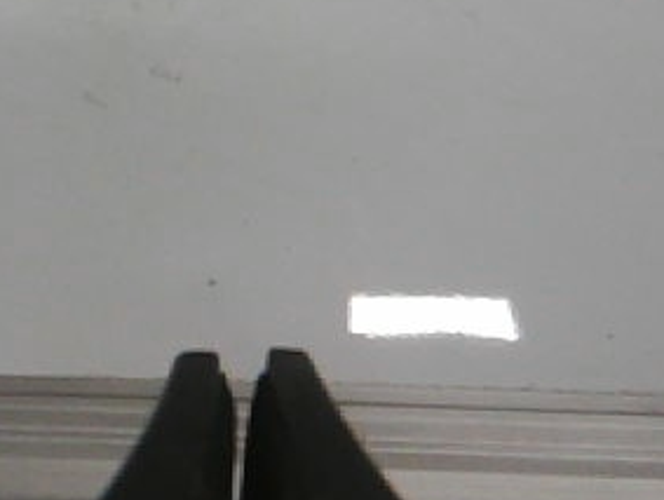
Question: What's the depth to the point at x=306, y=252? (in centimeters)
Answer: Roughly 18.0 centimeters from the viewpoint.

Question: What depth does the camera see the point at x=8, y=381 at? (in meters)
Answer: I'd estimate 0.178 meters.

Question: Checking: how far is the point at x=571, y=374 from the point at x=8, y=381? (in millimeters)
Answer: About 85 millimeters, straight-line.

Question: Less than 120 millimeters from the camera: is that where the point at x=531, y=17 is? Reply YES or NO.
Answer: NO

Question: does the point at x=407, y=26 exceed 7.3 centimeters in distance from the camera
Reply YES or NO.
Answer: YES

